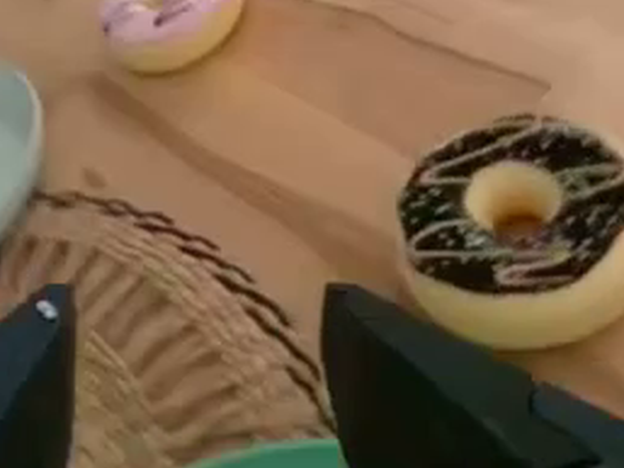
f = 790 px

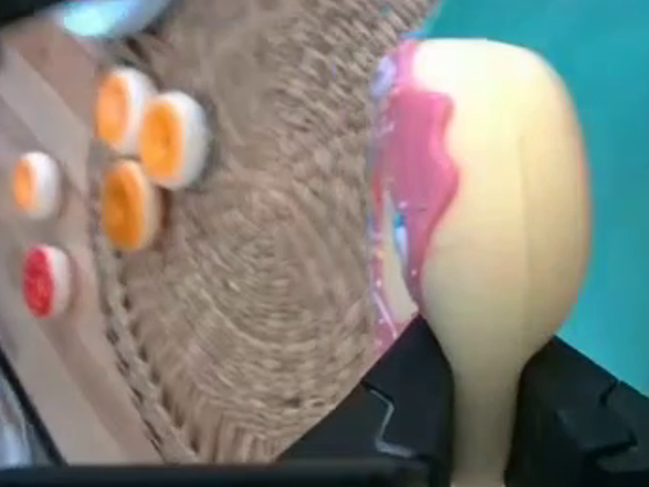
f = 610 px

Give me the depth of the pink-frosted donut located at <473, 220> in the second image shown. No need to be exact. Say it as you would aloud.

seventy-four millimetres

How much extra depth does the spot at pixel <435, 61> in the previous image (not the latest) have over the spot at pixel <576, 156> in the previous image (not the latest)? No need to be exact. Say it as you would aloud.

eighty-nine millimetres

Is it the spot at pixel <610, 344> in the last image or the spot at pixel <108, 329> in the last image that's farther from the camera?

the spot at pixel <108, 329> in the last image

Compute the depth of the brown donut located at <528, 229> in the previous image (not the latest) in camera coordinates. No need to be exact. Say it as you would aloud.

two hundred seventy-seven millimetres

